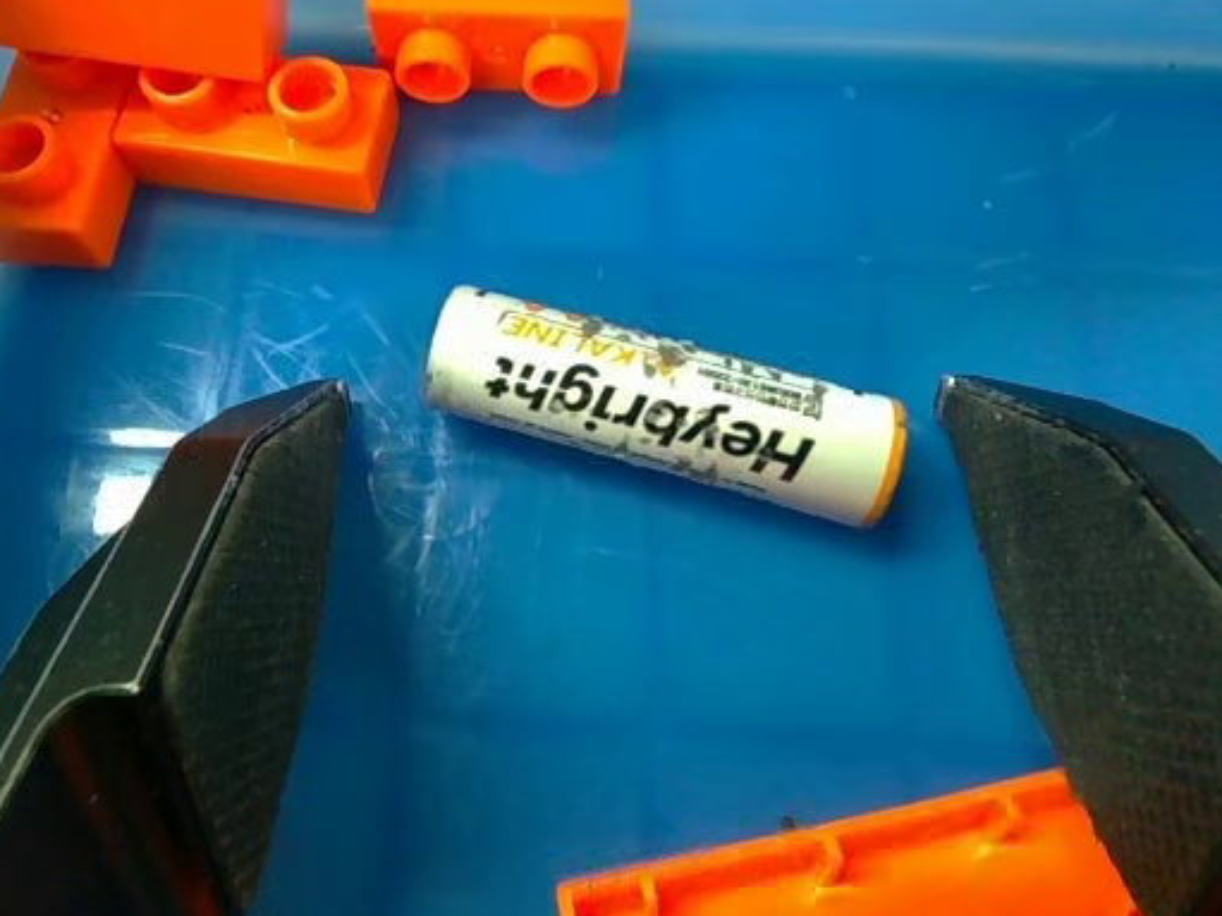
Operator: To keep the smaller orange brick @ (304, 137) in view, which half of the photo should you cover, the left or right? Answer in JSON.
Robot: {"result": "right"}
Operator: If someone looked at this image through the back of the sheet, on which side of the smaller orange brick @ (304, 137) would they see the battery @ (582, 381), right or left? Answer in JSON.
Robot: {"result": "left"}
